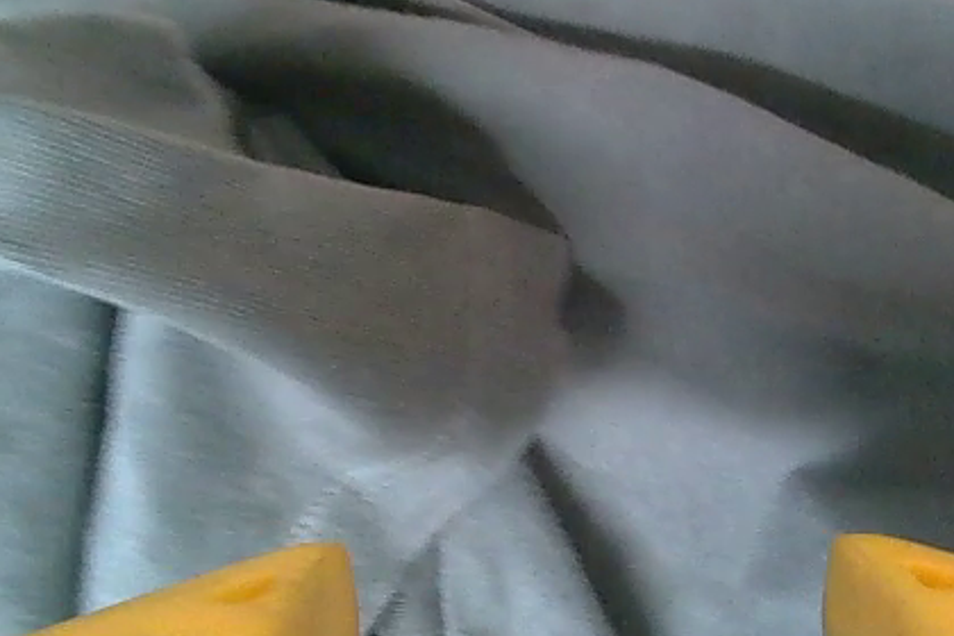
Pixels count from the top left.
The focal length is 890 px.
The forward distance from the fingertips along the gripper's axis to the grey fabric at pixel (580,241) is 0.067 m.
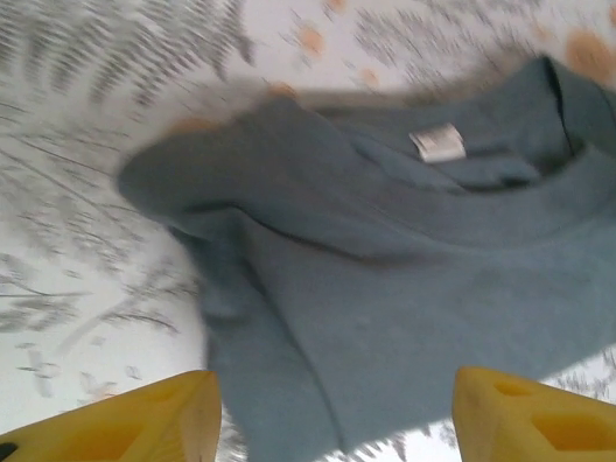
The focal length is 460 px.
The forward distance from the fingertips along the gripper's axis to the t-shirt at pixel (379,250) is 0.105 m.
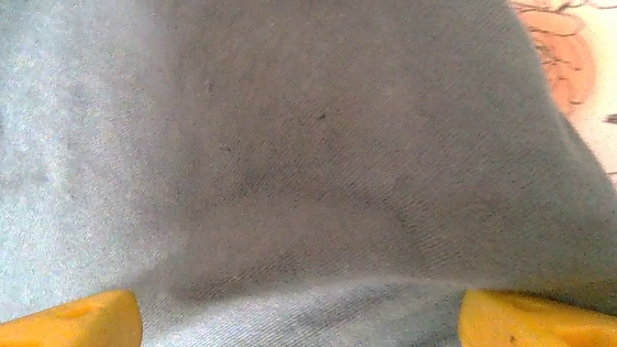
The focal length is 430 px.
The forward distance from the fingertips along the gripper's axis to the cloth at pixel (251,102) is 0.028 m.
